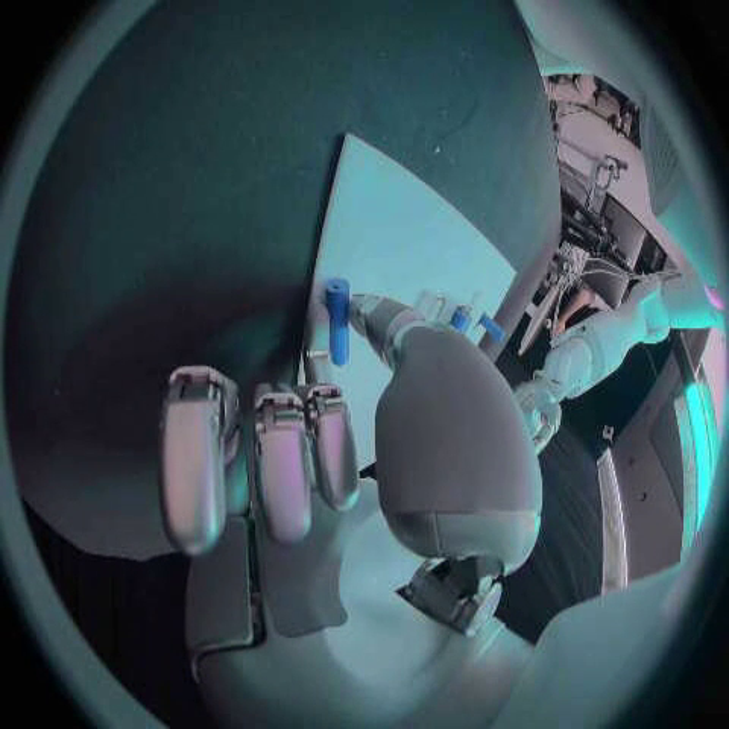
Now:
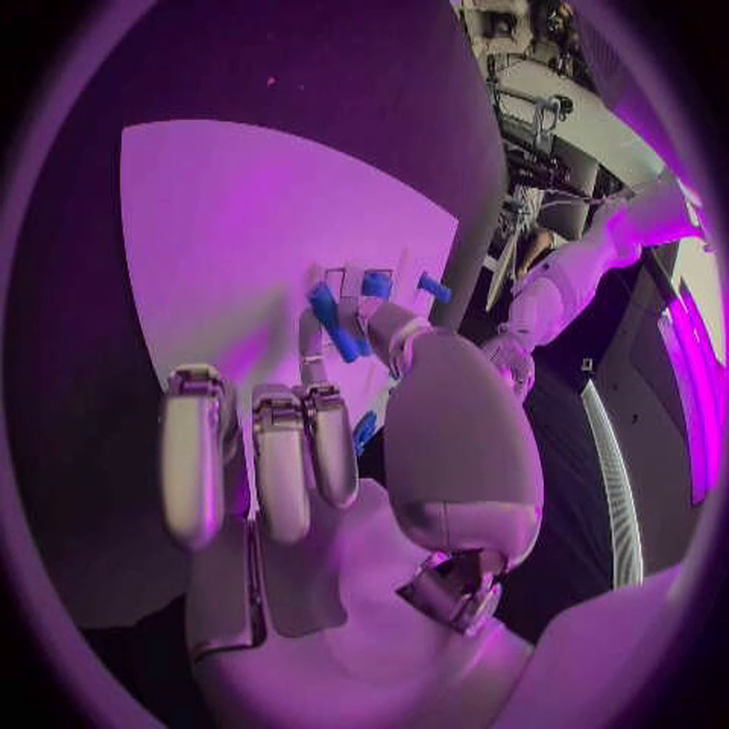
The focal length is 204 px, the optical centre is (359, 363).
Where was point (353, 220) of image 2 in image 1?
[454, 261]
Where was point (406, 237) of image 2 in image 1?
[480, 279]
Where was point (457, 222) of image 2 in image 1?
[515, 271]
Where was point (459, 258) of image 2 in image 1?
[509, 302]
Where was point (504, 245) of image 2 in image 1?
[546, 293]
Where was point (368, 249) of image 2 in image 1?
[456, 284]
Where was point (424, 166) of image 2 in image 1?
[503, 225]
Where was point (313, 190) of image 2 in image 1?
[439, 234]
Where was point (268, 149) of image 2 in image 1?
[424, 196]
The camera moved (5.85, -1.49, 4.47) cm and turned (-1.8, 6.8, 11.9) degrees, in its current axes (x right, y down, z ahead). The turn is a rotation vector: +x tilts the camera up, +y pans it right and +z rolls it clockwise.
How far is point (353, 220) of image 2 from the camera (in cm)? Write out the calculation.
In image 1: (454, 261)
Lens distortion: too large to triangulate
Depth ≈ 14.4 cm
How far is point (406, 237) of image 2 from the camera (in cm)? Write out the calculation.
In image 1: (480, 279)
Lens distortion: too large to triangulate
Depth ≈ 20.3 cm
